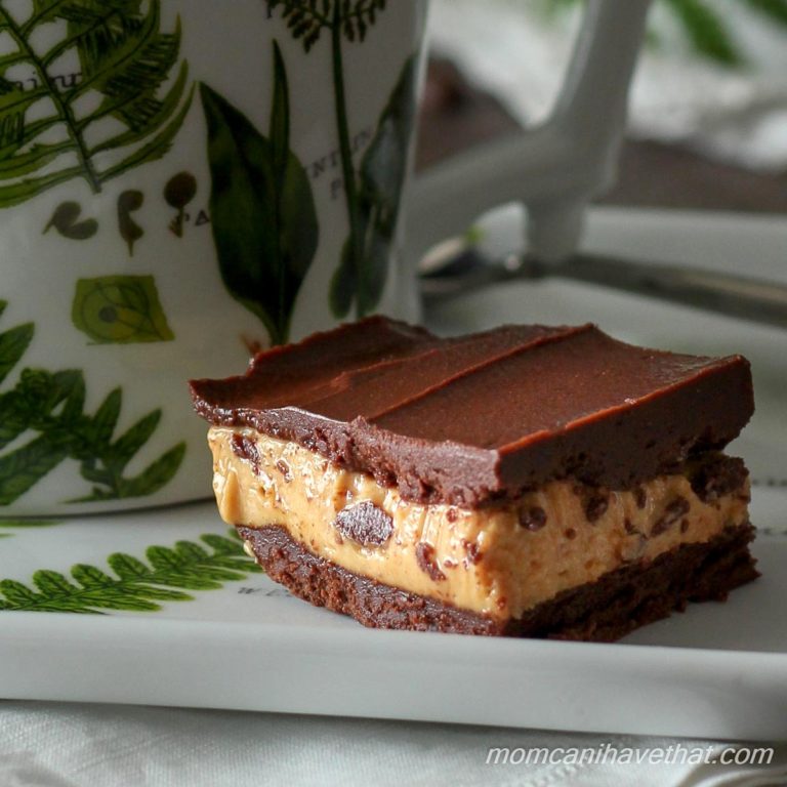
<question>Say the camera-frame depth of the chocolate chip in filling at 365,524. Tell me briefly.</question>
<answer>Close to 24.8 centimeters.</answer>
